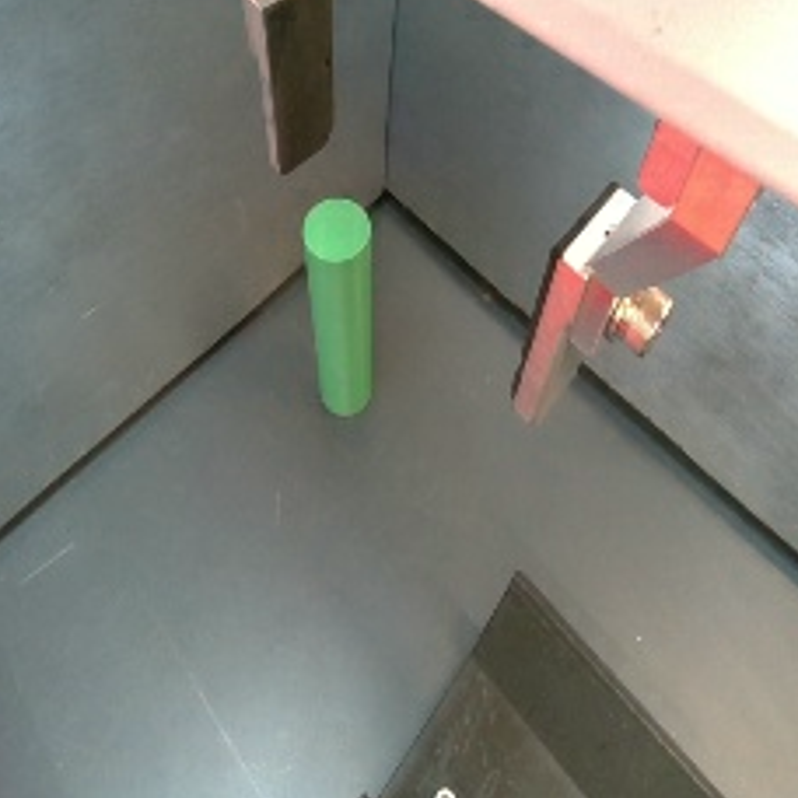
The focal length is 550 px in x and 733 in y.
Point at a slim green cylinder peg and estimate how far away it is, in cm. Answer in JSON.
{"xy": [337, 232], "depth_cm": 25.9}
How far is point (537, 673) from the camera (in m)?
0.245
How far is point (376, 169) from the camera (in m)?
0.403
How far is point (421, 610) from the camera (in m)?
0.279
